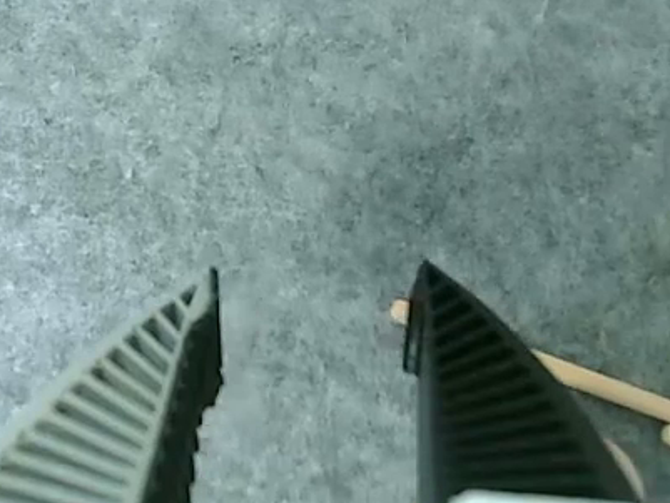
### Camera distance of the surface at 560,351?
20.2 cm

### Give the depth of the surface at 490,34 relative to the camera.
19.7 cm

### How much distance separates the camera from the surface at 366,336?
19.6 cm

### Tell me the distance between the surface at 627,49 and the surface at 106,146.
13.9 cm

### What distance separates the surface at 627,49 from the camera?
19.7 cm

